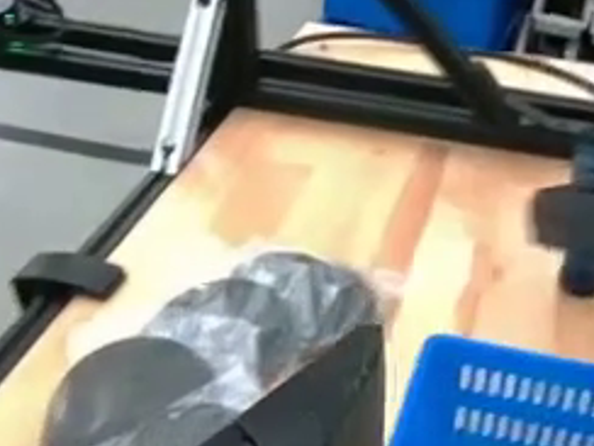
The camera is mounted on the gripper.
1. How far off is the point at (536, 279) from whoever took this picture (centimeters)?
48.2 cm
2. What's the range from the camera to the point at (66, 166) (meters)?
2.102 m
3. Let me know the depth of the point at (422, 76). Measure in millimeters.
657 mm
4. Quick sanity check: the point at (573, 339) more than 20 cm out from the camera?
Yes
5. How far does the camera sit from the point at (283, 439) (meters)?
0.071 m
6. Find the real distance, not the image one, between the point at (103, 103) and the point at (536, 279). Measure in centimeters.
205.4 cm
